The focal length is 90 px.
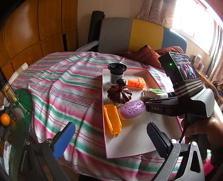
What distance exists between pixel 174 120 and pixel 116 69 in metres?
0.217

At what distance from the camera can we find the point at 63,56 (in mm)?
491

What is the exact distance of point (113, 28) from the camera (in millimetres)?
760

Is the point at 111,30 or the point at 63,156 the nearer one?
the point at 63,156

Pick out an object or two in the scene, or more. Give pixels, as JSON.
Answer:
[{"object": "orange", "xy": [5, 120]}]

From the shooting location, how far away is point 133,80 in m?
0.268

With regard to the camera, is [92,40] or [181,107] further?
[92,40]

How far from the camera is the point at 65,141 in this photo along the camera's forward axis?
3.02 inches

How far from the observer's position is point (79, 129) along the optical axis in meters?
0.174

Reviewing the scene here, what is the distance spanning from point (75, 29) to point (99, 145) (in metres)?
1.530

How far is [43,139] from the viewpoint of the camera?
143 millimetres

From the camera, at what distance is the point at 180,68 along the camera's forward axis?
87mm

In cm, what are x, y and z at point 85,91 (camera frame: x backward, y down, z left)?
(-26.4, -1.9, 7.9)

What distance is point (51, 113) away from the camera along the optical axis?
188 millimetres

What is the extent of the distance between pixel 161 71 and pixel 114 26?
802 mm

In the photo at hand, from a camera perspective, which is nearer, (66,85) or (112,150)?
(112,150)

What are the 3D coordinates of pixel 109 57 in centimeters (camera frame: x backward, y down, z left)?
(-45.8, -23.2, 0.9)

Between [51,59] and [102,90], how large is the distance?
551mm
